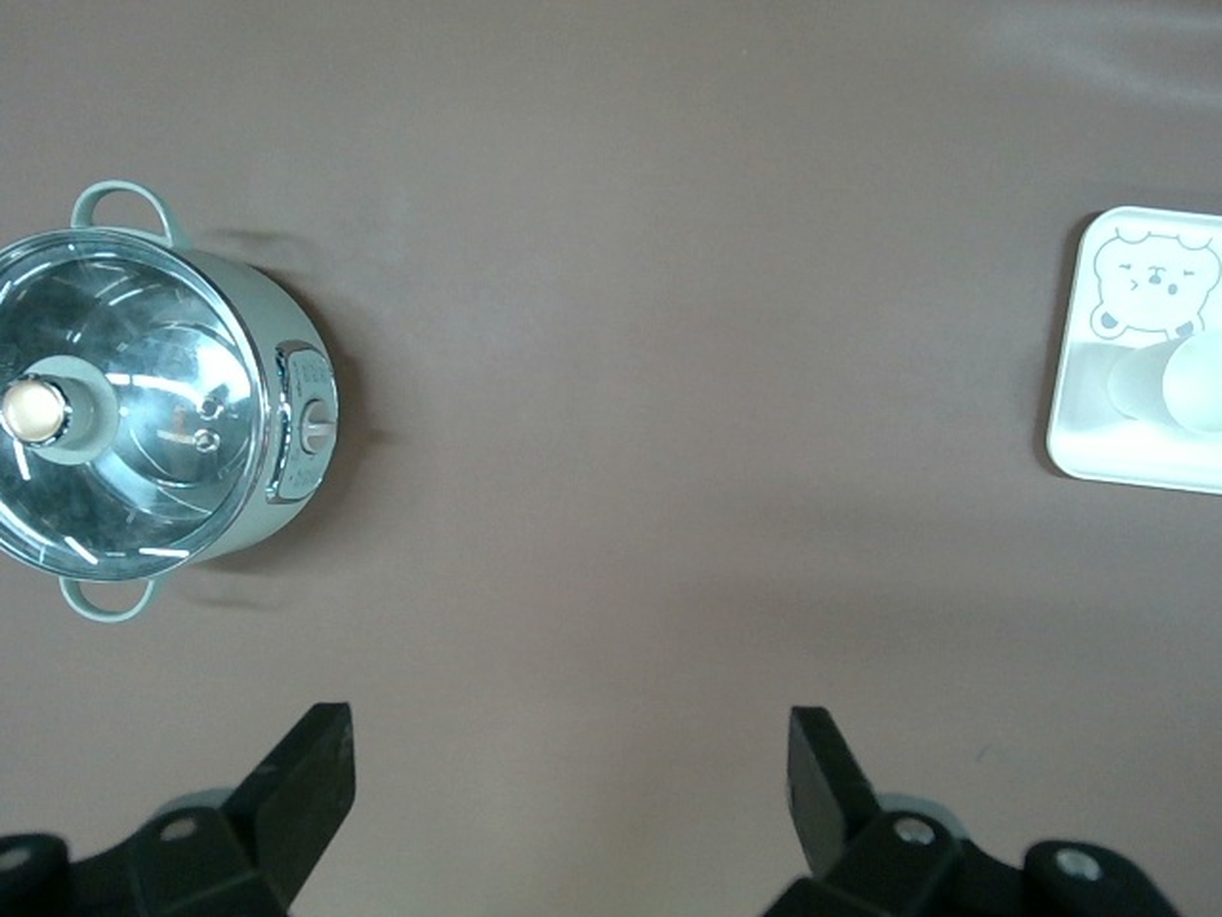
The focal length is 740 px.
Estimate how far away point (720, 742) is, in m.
0.656
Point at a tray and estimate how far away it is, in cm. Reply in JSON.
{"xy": [1100, 440], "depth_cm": 61.1}
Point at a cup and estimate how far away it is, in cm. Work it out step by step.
Position in the image: (1167, 388)
Endpoints: (1164, 342), (1164, 425)
Size in pixels = 425 − 342 = 83 px
True size ≈ 6.6 cm
Distance from the camera = focal length × true size / size in pixels = 740 × 6.6 / 83 = 58.8 cm
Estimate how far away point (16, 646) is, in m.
0.668
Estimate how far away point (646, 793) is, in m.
0.663
